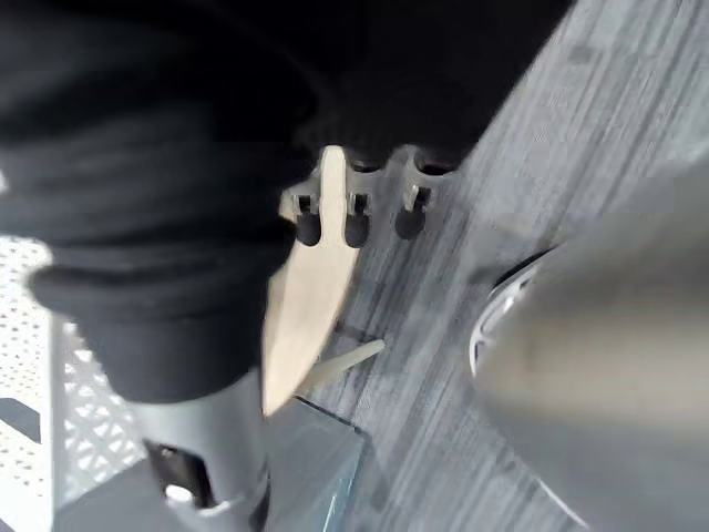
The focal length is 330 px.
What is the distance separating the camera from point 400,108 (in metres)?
0.067

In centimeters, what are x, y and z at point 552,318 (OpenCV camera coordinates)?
(12.4, 2.2, 20.1)

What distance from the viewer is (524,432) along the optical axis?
0.221 m

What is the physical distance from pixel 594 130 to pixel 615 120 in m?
0.030

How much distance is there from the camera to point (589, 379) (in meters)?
0.168

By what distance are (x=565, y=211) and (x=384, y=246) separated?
0.995 ft

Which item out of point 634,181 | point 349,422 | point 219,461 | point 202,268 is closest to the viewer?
point 202,268

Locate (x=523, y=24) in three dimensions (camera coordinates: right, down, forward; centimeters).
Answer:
(3.0, -4.3, 5.6)

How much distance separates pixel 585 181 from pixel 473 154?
177 mm

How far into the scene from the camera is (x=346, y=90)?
6.1 cm

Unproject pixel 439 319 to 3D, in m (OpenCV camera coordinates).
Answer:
(0.173, 0.071, 0.621)

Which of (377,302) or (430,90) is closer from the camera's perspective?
(430,90)

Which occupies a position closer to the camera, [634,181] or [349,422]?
[634,181]

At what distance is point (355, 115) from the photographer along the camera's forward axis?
68 millimetres

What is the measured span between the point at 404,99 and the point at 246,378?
6.4cm

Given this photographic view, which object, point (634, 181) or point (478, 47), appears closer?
point (478, 47)

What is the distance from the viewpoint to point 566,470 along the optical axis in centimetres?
19.7

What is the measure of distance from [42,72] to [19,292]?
0.364 meters

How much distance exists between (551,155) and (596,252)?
44.2cm

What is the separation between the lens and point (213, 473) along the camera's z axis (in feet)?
0.245

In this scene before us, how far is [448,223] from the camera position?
608mm

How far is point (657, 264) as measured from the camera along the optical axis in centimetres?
15.0

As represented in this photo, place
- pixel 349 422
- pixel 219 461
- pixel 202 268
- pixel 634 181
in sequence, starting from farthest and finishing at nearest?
pixel 349 422, pixel 634 181, pixel 219 461, pixel 202 268
